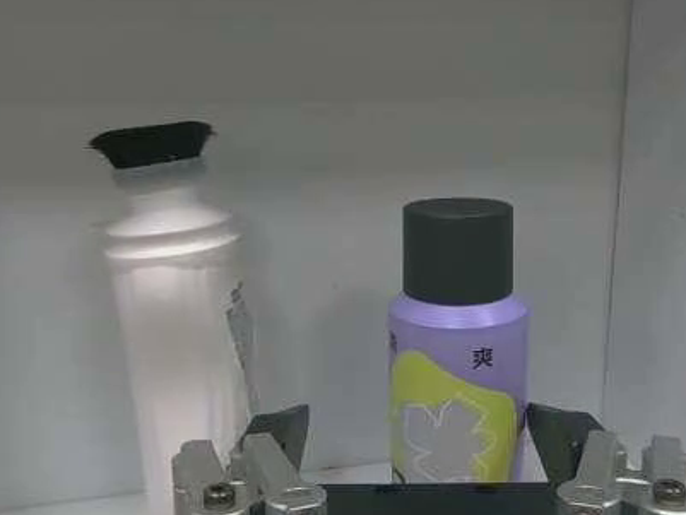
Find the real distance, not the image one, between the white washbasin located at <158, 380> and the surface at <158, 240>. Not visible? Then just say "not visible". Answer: not visible
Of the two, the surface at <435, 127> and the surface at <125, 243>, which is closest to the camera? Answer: The surface at <125, 243>.
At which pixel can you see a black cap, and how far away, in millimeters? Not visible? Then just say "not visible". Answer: <156, 146>, 193 millimeters
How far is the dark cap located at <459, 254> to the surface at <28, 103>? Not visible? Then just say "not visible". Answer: 160 millimeters.
